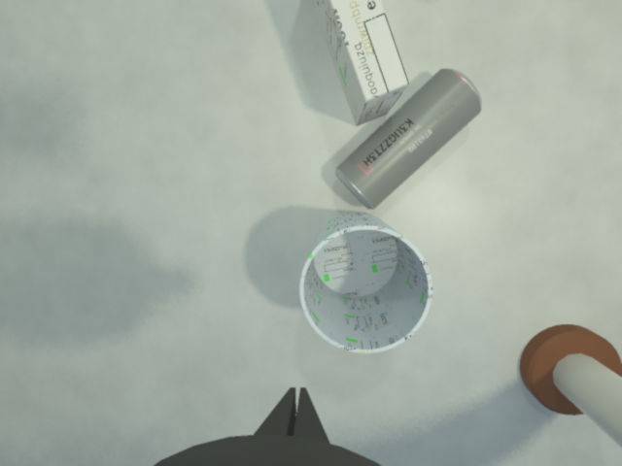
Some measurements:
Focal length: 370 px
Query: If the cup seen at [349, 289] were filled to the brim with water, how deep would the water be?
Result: about 123 mm
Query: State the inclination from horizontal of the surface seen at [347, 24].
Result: about 0°
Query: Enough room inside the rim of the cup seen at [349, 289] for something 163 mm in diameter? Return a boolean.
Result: false
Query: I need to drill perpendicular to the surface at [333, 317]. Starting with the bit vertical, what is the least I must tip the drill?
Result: about 90°
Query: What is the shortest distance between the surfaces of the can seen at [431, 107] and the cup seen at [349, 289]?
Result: about 5 mm
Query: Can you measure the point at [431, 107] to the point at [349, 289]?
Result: about 189 mm
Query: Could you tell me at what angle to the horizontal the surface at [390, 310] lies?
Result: about 90°
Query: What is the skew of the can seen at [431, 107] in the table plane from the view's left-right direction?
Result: about 43°
